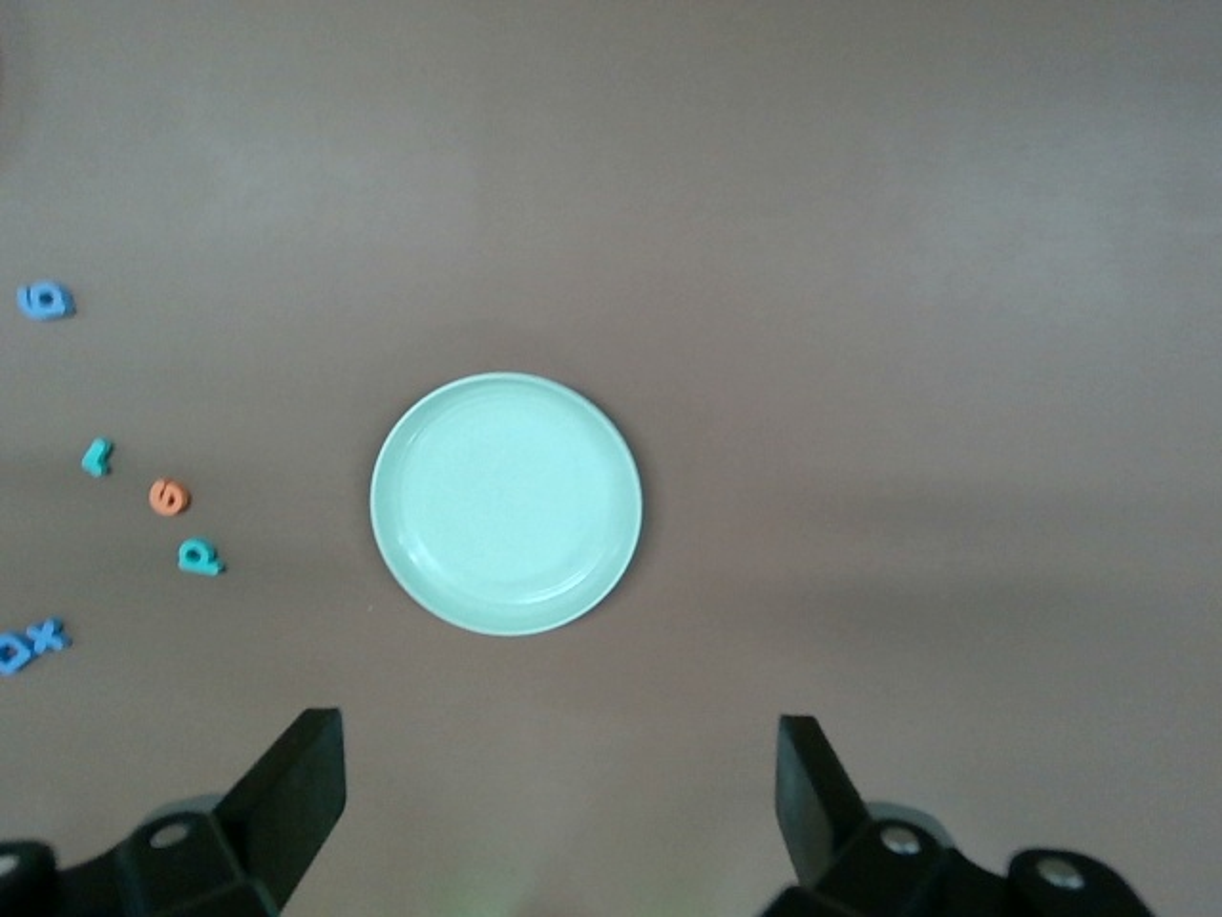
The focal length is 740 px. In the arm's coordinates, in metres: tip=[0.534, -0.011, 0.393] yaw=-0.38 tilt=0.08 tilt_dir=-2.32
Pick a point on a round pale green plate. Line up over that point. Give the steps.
Round pale green plate: pixel (506, 482)
Where the gripper would land: (610, 445)
Gap right in the image: about -0.079 m
Gap up in the image: about -0.029 m
Image right, in the arm's axes = (cos(yaw), sin(yaw)) = (cos(-0.38), sin(-0.38)) = (0.929, -0.371)
Image up, in the arm's axes = (-sin(yaw), cos(yaw)) = (0.371, 0.929)
Move = gap right * image right + gap up * image up = -0.079 * (0.929, -0.371) + (-0.029) * (0.371, 0.929) = (-0.084, 0.002) m
New position = tip + move = (0.534, -0.011) + (-0.084, 0.002) = (0.450, -0.009) m
Length of the move = sqrt((-0.084)^2 + 0.002^2) = 0.084 m
Lined up before the move (within 0.02 m)? 0.084 >= 0.02, so no
